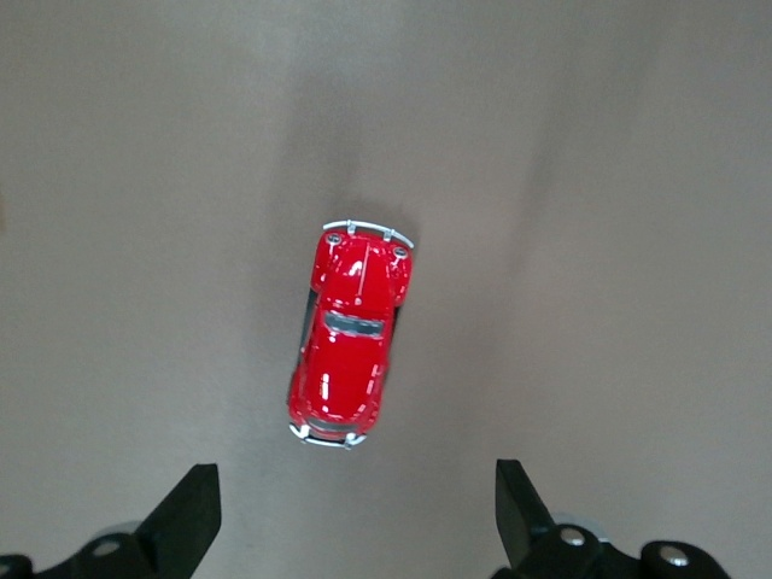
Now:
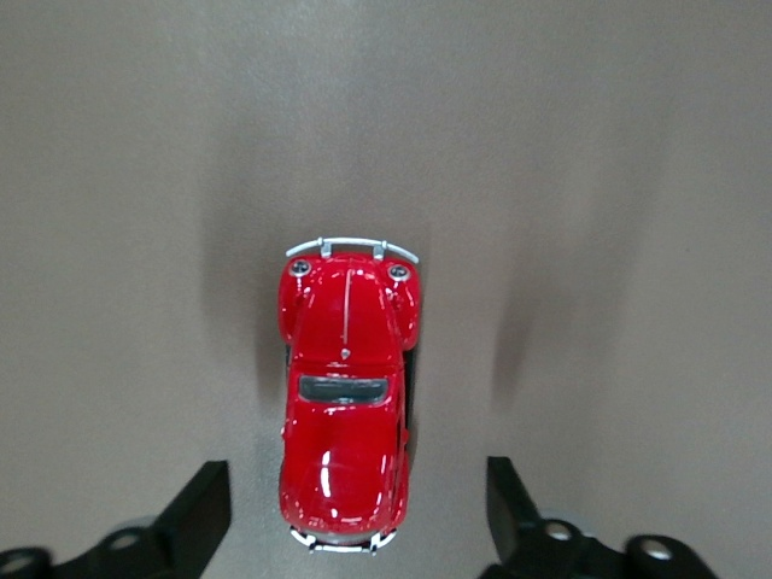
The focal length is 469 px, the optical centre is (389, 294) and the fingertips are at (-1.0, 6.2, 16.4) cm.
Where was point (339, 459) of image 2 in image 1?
[340, 372]
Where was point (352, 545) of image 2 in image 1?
[333, 441]
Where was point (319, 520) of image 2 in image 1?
[316, 412]
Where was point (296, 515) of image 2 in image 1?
[302, 407]
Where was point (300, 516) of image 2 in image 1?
[307, 407]
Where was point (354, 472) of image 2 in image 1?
[351, 382]
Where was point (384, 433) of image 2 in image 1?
[374, 360]
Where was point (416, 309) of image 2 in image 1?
[407, 280]
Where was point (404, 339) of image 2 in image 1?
[396, 298]
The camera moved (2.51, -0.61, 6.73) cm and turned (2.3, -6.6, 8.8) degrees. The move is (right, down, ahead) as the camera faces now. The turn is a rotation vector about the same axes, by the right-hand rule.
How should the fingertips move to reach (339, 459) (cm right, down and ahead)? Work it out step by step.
Match in image 1: (340, 372)
Lens distortion: small
Corrected for the turn = (340, 372) rotated by (-2.3, 6.6, -8.8) degrees = (408, 394)
Disparity in x = 408 − 339 = 69 px
Pixels from centre = 408 − 389 = 19 px
Depth = (focal length × move right − pixels from centre × move ahead) / disparity = (469 × 2.51 − 19 × 6.73) / 69 = (1177.19 − 127.87) / 69 = 1049.32 / 69 = 15.2 cm
Right of the camera = (x − centre x) × depth / focal length = (339 − 389) × 15.2 / 469 = -1.6 cm
Down from the camera = (y − centre y) × depth / focal length = (459 − 294) × 15.2 / 469 = 5.3 cm
Offset = (right, down, depth) − fingertips = (-1.6, 5.3, 15.2) − (-1.0, 6.2, 16.4) = (-0.6, -0.9, -1.2) cm
Between the fingers? yes
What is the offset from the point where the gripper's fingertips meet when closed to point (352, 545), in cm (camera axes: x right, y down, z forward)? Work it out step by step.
Match in image 1: (333, 441)
Lens distortion: small
Corrected for the turn = (333, 441) rotated by (-2.3, 6.6, -8.8) degrees = (411, 464)
Disparity in y = 464 − 545 = -81 px
Pixels from centre = 464 − 294 = 170 px
Depth = (focal length × move down − pixels from centre × move ahead) / disparity = (469 × (-0.61) − 170 × 6.73) / (-81) = (-286.09 − 1144.1) / (-81) = -1430.19 / (-81) = 17.7 cm
Right of the camera = (x − centre x) × depth / focal length = (352 − 389) × 17.7 / 469 = -1.4 cm
Down from the camera = (y − centre y) × depth / focal length = (545 − 294) × 17.7 / 469 = 9.5 cm
Offset = (right, down, depth) − fingertips = (-1.4, 9.5, 17.7) − (-1.0, 6.2, 16.4) = (-0.4, 3.3, 1.3) cm
Between the fingers? no
